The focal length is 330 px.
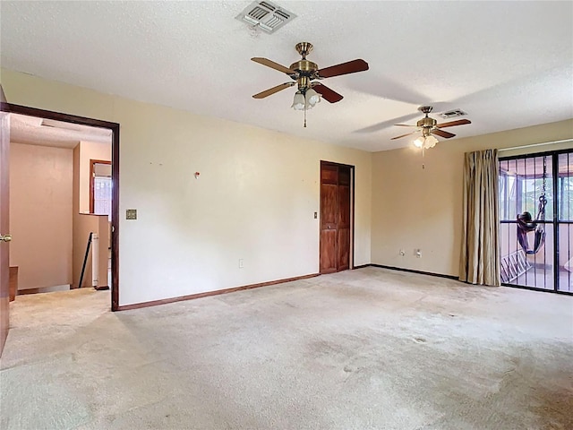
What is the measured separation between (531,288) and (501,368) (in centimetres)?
331

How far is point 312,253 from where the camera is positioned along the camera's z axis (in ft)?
19.6

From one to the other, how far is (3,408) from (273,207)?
393 cm

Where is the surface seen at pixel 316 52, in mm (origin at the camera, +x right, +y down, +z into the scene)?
(245, -1326, 2691)

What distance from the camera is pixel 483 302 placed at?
4367 mm

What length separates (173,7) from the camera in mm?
2117

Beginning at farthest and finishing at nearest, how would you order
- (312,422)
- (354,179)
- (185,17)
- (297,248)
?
1. (354,179)
2. (297,248)
3. (185,17)
4. (312,422)

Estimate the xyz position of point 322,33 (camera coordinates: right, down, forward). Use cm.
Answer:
(26, -132, 241)

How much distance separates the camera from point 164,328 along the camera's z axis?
3.30 meters

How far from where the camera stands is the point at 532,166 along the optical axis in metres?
5.11

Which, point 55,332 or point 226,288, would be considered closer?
point 55,332

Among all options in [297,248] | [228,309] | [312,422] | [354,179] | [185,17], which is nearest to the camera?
[312,422]

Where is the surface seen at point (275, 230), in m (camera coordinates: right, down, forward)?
(-0.18, 0.26, 5.39)

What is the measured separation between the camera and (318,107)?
4148 mm

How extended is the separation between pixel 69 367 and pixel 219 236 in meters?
2.48

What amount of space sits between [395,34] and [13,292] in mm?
5773

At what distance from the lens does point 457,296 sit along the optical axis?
464cm

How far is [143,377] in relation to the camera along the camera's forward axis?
2.32m

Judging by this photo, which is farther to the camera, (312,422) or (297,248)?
(297,248)

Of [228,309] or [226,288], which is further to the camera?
[226,288]

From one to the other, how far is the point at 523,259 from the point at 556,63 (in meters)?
3.46

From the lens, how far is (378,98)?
3789 millimetres

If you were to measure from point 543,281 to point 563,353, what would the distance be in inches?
109
